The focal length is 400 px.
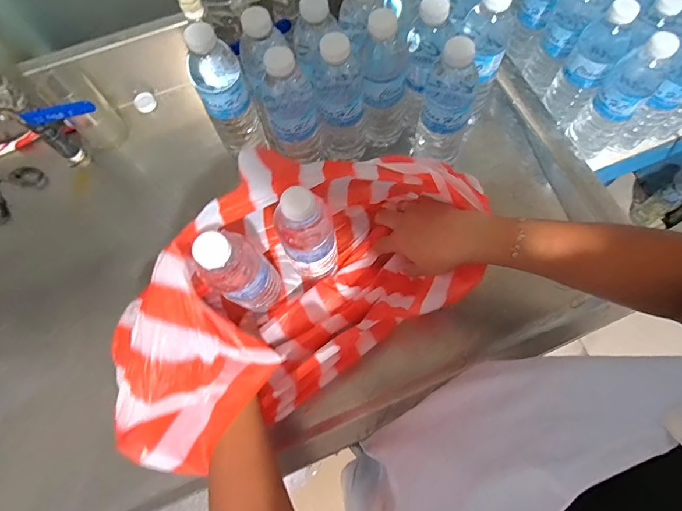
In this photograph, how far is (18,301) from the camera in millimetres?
599

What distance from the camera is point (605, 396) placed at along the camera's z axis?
0.243 metres

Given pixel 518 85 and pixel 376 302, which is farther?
pixel 518 85

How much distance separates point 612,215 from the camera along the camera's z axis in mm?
547

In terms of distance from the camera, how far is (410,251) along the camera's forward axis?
0.450 meters

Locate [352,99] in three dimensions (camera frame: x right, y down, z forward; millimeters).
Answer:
(15, -189, 489)

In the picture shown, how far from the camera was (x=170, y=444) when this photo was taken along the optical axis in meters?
0.360

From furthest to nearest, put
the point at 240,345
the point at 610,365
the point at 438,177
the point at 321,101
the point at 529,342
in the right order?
1. the point at 529,342
2. the point at 321,101
3. the point at 438,177
4. the point at 240,345
5. the point at 610,365

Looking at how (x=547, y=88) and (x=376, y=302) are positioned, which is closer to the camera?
(x=376, y=302)

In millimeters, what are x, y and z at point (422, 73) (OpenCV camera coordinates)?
(99, -220, 485)

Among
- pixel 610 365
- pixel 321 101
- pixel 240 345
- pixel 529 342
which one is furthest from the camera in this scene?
pixel 529 342

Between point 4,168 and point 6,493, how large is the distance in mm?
451

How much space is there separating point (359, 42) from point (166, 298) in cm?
36.3

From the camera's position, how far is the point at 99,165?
661 mm

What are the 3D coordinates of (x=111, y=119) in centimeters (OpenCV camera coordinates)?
(-34.2, -20.3, 62.1)

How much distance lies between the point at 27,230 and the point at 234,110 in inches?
14.97

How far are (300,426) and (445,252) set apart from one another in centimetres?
28.7

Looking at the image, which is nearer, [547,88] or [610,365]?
[610,365]

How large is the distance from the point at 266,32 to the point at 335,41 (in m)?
0.082

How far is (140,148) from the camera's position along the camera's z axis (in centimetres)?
69.9

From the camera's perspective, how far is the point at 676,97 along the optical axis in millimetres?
510

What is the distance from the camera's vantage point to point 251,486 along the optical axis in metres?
0.344

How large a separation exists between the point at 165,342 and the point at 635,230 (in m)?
0.414
